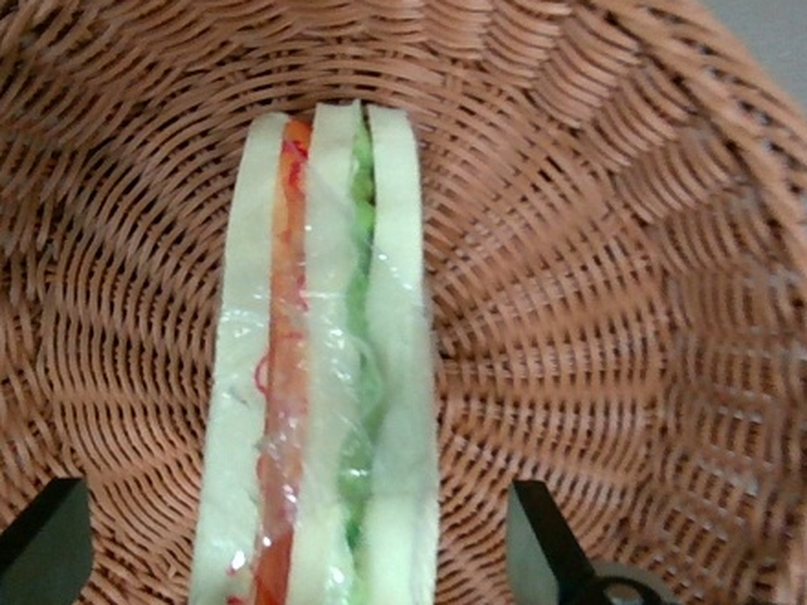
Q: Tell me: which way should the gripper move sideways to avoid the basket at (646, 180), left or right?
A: left
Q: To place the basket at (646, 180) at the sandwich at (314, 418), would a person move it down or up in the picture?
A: down
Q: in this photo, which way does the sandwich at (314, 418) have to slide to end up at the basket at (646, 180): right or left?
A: right
